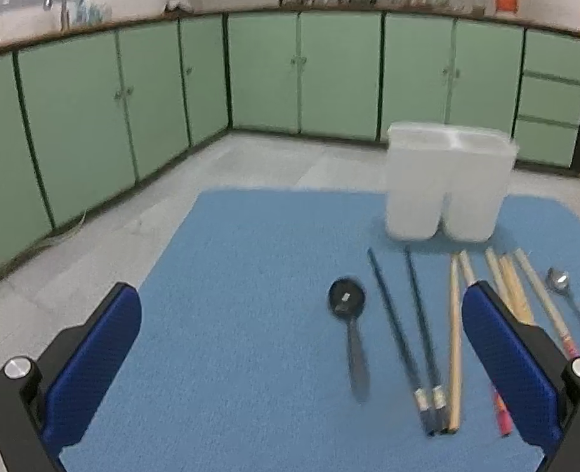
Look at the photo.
<question>How far apart are the black plastic spoon seen at column 350, row 322 and the spot at column 28, row 294 in real space, point to point in m?</question>
<answer>1.202</answer>
<question>Distance of the black plastic spoon seen at column 350, row 322 from the lens in m?</question>
<answer>0.354</answer>
<question>I need the depth offset of the spot at column 145, row 209 relative to the spot at column 36, row 83, please. Report lengths in m.</question>
<answer>0.499</answer>
<question>Depth of the spot at column 261, row 111 from the viewer in m?</question>
<answer>2.271</answer>
<question>Say which is nearer to the lens: the spot at column 28, row 294 or the spot at column 317, row 295.</question>
<answer>spot at column 317, row 295</answer>
<question>How far away from the viewer does the spot at column 35, row 136 sit in m?</question>
<answer>1.148</answer>
